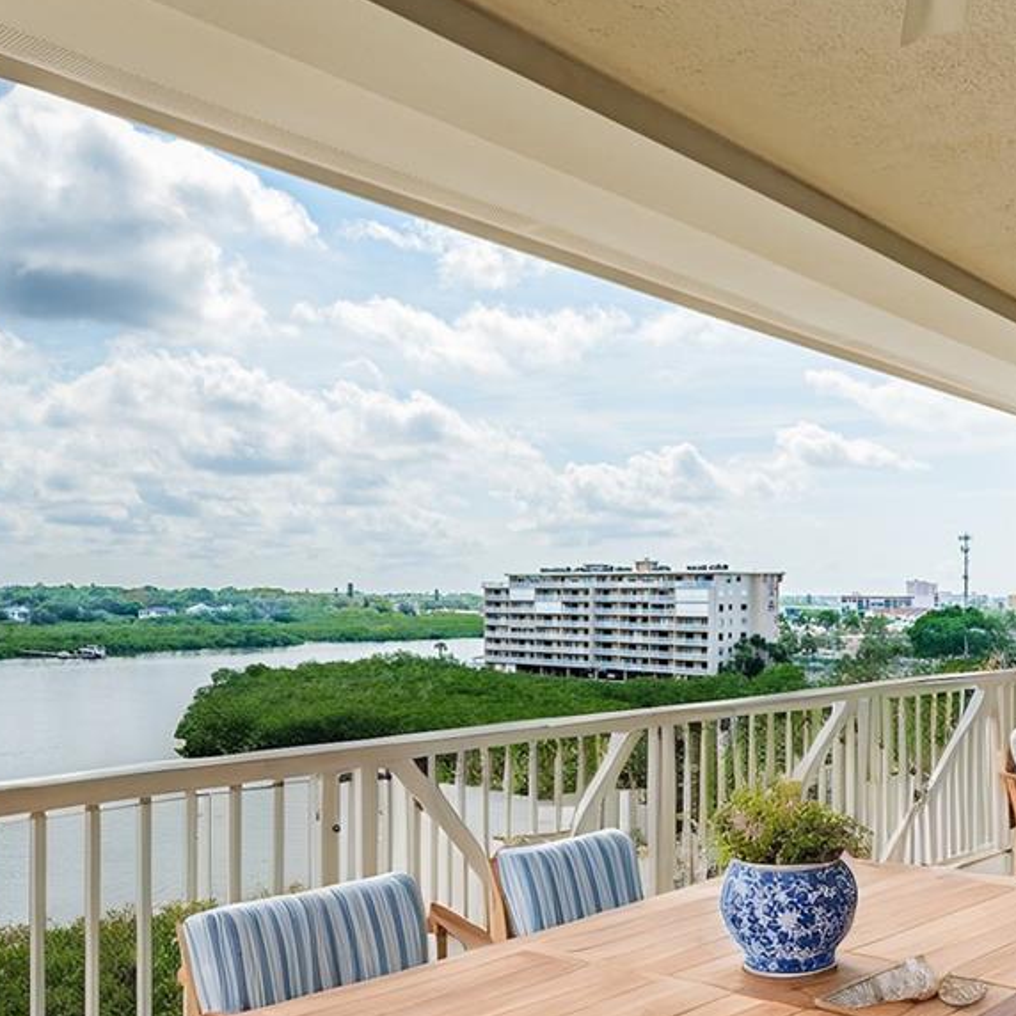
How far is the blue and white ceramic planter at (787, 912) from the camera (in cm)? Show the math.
Edge pixels: (718, 909), (856, 909)
True size ≈ 24.8 cm
Size in pixels = 856 - 718 = 138 px
Focal length ≈ 1220 px
Depth = focal length × true size / size in pixels = 1220 × 24.8 / 138 = 219.2 cm
